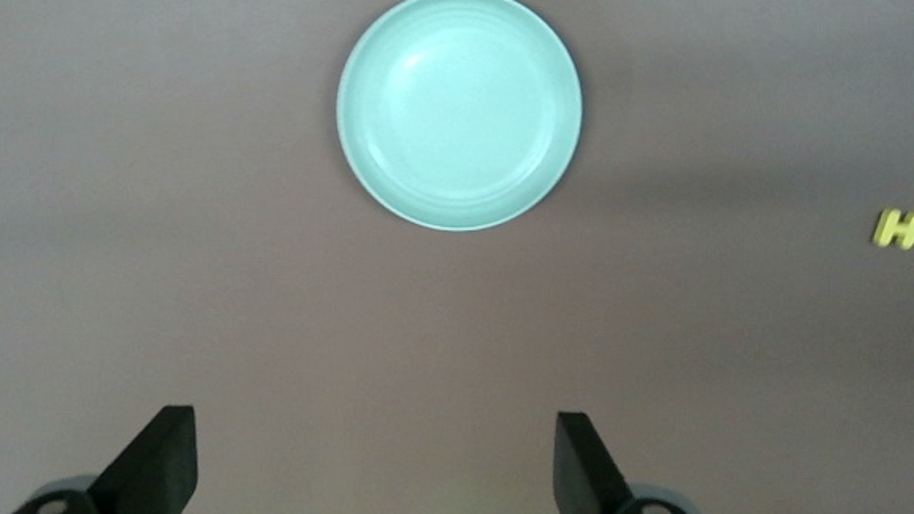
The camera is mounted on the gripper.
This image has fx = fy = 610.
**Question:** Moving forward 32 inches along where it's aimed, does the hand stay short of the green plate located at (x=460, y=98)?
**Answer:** No

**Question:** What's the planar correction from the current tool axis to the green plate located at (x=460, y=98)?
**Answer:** It's 49 millimetres right and 127 millimetres up.

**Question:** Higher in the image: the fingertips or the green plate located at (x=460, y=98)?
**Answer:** In the image, the green plate located at (x=460, y=98) appears higher than the fingertips.

